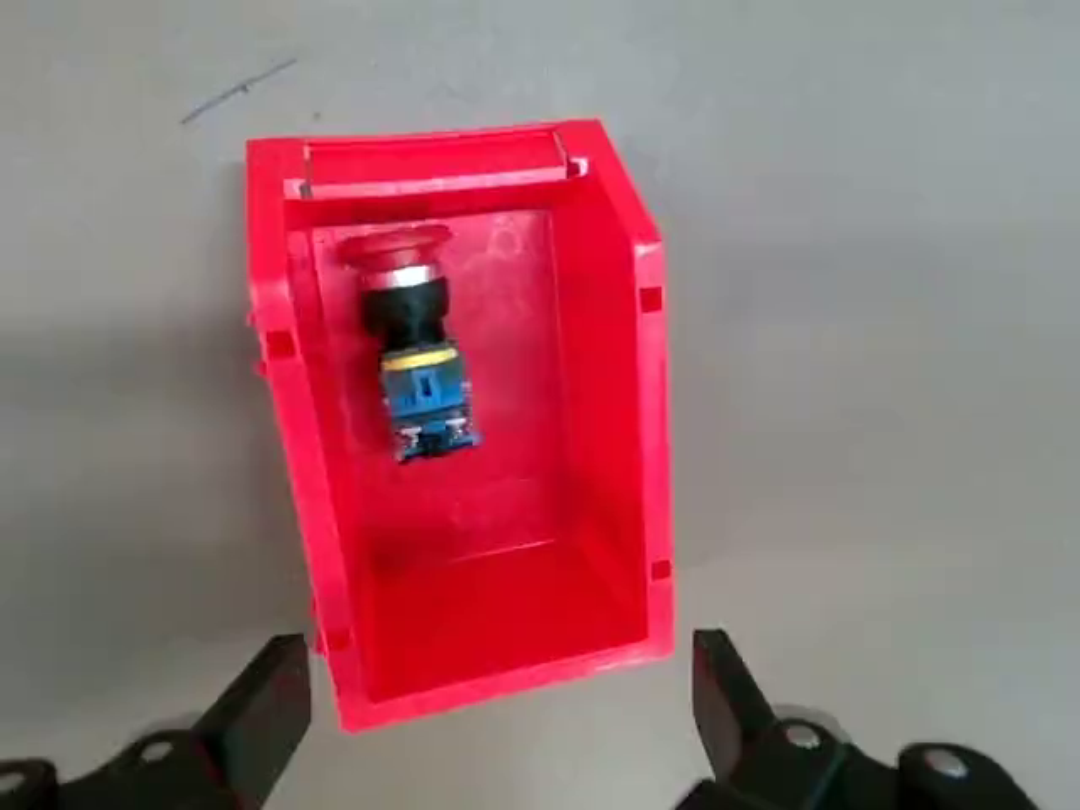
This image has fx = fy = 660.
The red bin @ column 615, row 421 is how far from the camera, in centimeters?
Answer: ~21.5cm
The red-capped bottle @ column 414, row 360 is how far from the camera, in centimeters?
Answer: ~21.9cm
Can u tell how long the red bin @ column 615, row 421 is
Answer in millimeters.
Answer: ~181mm
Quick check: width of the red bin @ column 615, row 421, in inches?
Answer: ~4.3in
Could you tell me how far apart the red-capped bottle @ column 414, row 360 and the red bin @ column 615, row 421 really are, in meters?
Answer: ~0.070m
